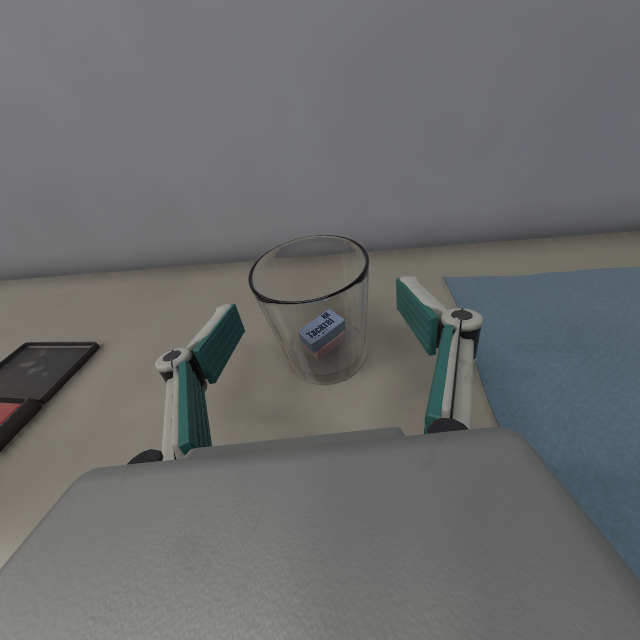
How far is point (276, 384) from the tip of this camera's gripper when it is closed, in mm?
78

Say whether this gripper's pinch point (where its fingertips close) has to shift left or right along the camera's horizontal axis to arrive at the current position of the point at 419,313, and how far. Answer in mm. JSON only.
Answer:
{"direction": "right", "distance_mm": 56}

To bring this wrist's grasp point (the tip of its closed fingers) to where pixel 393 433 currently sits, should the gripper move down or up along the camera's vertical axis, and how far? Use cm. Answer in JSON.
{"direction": "down", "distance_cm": 3.2}

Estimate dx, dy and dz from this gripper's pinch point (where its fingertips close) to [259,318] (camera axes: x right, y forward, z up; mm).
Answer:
(-64, 101, -4)

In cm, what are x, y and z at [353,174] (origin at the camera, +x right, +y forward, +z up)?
(3.7, 27.6, 16.3)

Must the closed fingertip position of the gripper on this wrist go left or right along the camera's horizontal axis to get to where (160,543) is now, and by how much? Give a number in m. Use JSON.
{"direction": "left", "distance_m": 0.023}

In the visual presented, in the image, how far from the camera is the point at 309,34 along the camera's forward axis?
0.207m

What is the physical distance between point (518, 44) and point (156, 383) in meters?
0.419

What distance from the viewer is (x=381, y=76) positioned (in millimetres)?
219

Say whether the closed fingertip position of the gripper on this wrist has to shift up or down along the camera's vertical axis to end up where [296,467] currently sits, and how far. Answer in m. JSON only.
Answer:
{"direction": "down", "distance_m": 0.034}

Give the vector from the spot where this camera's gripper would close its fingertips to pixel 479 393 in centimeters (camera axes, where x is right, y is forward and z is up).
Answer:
(11.6, 0.3, -5.8)

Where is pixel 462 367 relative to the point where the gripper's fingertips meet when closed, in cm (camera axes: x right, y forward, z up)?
(5.8, -7.7, -2.4)

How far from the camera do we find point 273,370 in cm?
21.9

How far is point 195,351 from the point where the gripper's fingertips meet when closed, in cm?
7.9

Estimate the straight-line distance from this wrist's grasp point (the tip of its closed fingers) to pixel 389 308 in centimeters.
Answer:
10.8

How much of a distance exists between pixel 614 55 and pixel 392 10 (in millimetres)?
178

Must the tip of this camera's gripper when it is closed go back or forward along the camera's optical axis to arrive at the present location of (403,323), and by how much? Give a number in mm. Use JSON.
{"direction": "forward", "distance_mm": 62}

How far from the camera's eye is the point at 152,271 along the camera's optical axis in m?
0.402

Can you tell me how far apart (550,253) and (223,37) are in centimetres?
38.4

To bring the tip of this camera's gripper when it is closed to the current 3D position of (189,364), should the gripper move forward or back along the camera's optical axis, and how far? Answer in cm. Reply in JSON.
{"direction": "back", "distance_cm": 5.0}
